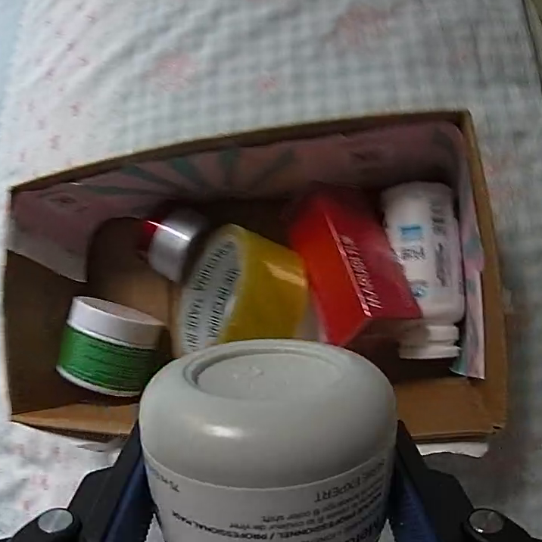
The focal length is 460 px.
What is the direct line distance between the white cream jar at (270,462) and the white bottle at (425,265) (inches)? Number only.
8.5
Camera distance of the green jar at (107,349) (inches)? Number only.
12.0
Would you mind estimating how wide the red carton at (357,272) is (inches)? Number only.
2.1
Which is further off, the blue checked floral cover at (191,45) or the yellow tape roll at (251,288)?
blue checked floral cover
